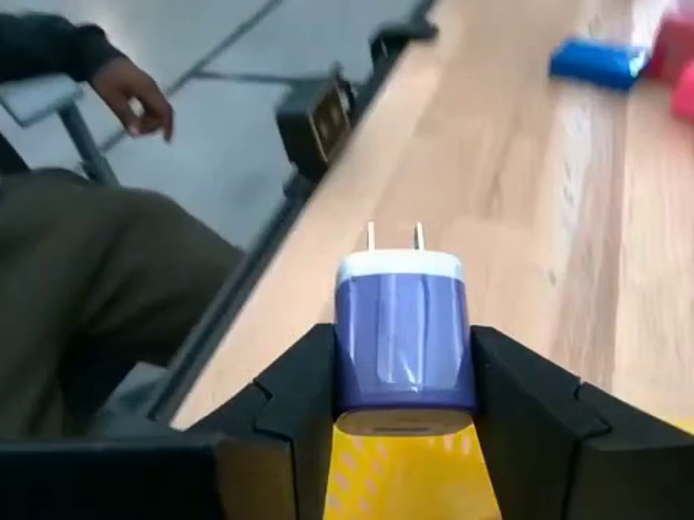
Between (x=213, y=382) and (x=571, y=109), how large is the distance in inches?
11.74

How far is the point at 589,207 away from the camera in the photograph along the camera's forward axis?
0.264 metres

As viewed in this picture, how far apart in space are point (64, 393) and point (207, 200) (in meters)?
1.161

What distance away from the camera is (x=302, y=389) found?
7.2 cm

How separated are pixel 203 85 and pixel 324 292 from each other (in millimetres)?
2273

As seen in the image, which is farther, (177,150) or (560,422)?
(177,150)

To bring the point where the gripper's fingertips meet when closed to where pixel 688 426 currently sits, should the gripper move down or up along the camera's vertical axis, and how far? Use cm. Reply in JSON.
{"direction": "down", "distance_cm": 4.7}

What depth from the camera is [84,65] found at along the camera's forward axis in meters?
0.609

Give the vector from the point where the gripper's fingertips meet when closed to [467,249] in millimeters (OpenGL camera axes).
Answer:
(55, 25, -149)

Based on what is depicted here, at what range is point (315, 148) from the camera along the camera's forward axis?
0.997ft

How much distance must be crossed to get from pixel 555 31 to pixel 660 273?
0.909 feet

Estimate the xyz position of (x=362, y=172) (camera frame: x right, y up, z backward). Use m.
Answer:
(0.010, 0.060, -0.318)

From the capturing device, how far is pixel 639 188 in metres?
0.267

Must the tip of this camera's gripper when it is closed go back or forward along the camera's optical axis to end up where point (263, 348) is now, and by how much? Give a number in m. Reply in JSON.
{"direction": "forward", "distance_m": 0.127}

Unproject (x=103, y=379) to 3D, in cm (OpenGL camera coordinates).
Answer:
(-31.8, -15.6, -60.7)

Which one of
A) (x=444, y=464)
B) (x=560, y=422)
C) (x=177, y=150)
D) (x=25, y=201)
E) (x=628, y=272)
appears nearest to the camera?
(x=560, y=422)

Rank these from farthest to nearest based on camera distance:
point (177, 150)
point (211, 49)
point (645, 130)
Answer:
point (211, 49), point (177, 150), point (645, 130)

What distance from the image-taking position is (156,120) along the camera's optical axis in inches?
26.10

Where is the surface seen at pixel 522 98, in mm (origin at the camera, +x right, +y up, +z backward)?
(132, 121, -346)

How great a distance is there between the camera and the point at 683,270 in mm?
226

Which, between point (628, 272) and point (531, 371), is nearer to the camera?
point (531, 371)

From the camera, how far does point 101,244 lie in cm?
56.5

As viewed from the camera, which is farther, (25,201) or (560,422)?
(25,201)

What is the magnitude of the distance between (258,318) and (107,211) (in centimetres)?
42.9

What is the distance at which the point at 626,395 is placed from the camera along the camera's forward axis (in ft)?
0.627

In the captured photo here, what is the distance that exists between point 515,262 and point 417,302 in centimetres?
17.3

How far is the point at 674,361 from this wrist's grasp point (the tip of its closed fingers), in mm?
159
